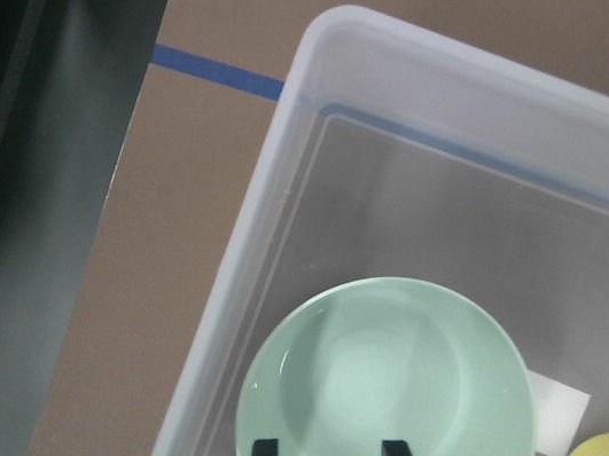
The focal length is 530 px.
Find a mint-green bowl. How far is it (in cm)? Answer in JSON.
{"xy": [380, 359], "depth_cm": 25.6}
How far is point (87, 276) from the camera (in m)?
0.26
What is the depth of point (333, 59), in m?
0.19
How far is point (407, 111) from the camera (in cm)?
24.4
